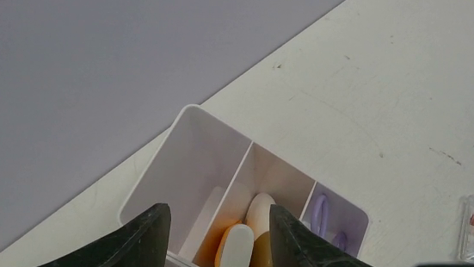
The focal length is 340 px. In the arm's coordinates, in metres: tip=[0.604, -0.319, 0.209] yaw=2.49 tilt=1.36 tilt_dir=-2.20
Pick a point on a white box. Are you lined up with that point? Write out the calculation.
White box: pixel (198, 150)
Going straight down, the gripper lands at: (227, 237)
Gap right in the picture ≈ -0.028 m
Gap up in the picture ≈ 0.082 m
Picture right, in the arm's axes = (cos(yaw), sin(yaw)) = (cos(2.49), sin(2.49)) = (-0.795, 0.606)
Picture up, in the arm's axes = (-sin(yaw), cos(yaw)) = (-0.606, -0.795)
Move = gap right × picture right + gap up × picture up = -0.028 × (-0.795, 0.606) + 0.082 × (-0.606, -0.795) = (-0.027, -0.082) m
Target = tip + move = (0.604, -0.319) + (-0.027, -0.082) = (0.577, -0.401) m
Length of the move = √((-0.027)² + (-0.082)²) = 0.086 m
Lined up (within 0.02 m)? 0.086 ≥ 0.02, so no
